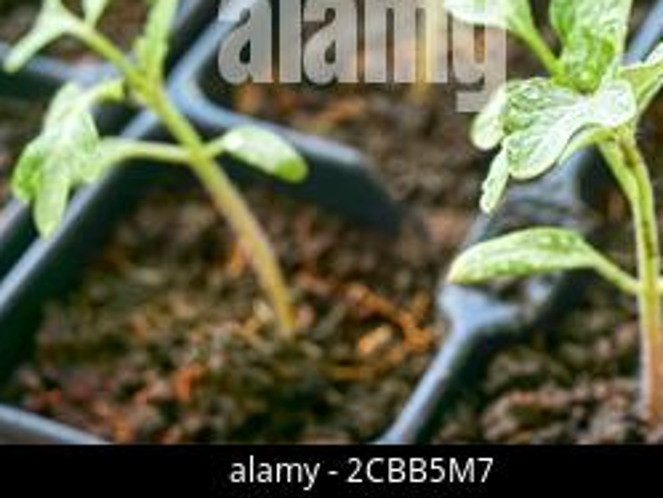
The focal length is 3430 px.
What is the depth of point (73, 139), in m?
0.38
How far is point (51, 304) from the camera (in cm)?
43.2
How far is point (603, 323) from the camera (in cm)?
42.1
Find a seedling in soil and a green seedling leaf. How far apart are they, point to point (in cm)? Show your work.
Seedling in soil: pixel (595, 123), depth ~ 34.9 cm
Green seedling leaf: pixel (525, 256), depth ~ 37.7 cm
Offset in the image plane ~ 1.6 cm
Depth offset = 37.7 - 34.9 = 2.8 cm
Total distance = sqrt(offset in the image plane**2 + depth offset**2) = sqrt(1.6**2 + 2.8**2) = 3.2 cm
